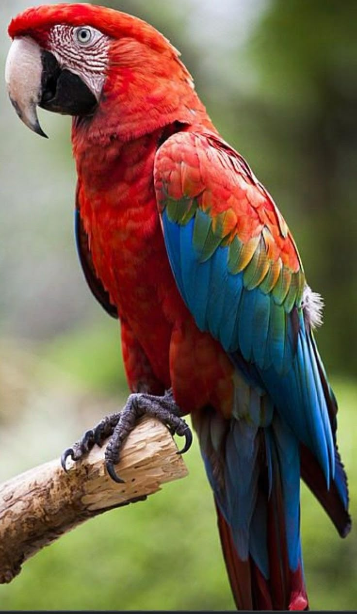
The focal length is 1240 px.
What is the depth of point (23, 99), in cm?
117.6
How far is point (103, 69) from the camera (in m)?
1.196
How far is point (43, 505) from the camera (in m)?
1.167
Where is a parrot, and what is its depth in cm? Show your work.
Pixel: (190, 283)
Endpoints: (73, 4), (306, 605)
Apparent size = sqrt((306 - 73)^2 + (605 - 4)^2) = 645 px
Actual size: about 63.0 cm
Distance = focal length * actual size / apparent size = 1240 * 63.0 / 645 = 121.1 cm
